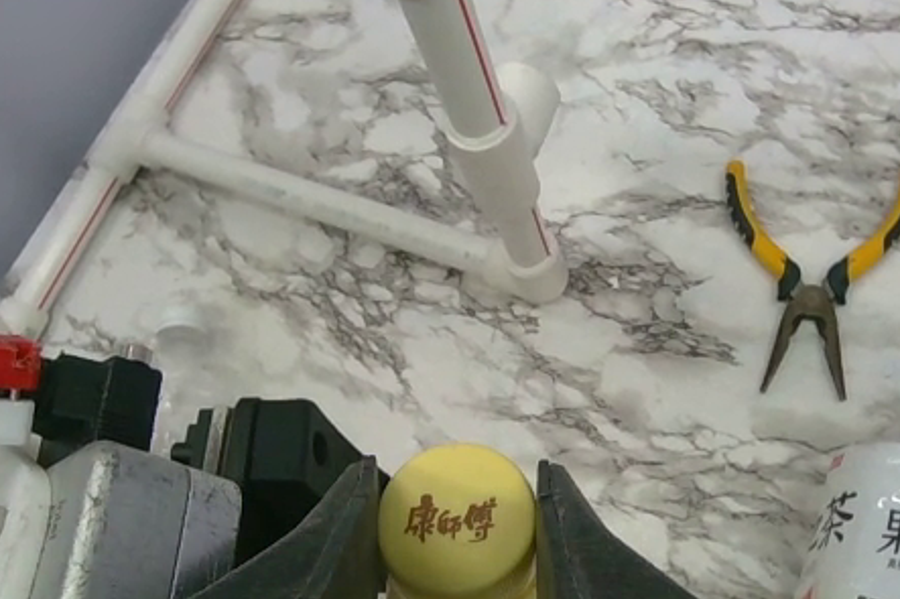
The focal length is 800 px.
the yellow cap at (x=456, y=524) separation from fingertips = 0.015 meters.
